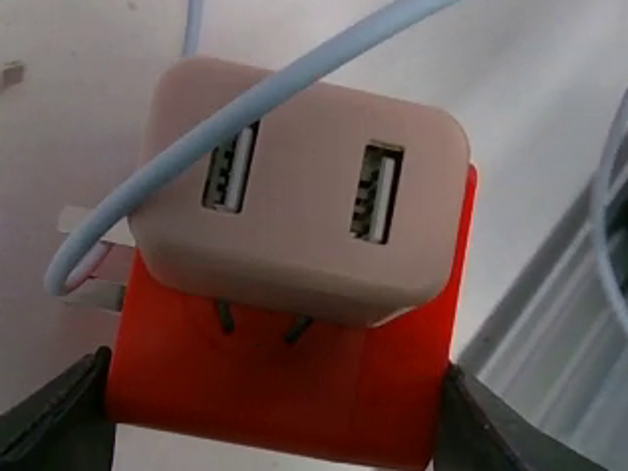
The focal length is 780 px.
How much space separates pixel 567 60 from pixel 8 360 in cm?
24.3

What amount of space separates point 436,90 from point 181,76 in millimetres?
181

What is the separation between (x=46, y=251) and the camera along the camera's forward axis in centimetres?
18.0

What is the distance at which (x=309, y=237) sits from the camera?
0.092 m

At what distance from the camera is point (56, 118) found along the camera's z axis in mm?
180

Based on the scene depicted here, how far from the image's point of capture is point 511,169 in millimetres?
295

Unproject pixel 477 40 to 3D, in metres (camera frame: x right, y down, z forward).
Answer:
(0.058, -0.068, 0.278)

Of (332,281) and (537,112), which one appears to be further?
(537,112)

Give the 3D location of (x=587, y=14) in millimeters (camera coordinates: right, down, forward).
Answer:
(112, -90, 324)

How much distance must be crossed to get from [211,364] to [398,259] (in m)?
0.050

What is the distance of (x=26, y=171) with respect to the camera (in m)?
0.176

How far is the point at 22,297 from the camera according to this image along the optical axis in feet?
0.578

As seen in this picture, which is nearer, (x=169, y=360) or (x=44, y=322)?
(x=169, y=360)

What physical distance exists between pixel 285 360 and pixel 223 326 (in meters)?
0.012

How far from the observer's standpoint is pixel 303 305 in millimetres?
110

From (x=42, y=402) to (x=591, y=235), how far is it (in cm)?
26.9

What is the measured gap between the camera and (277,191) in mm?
92

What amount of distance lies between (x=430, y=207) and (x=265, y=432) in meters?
0.057

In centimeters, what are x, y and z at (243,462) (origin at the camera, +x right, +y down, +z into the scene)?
(-2.0, 6.5, 21.8)

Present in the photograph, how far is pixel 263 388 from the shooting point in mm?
131

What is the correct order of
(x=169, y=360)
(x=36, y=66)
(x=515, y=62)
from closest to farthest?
(x=169, y=360)
(x=36, y=66)
(x=515, y=62)

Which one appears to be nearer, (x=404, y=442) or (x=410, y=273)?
(x=410, y=273)

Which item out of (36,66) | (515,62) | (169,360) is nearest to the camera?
(169,360)
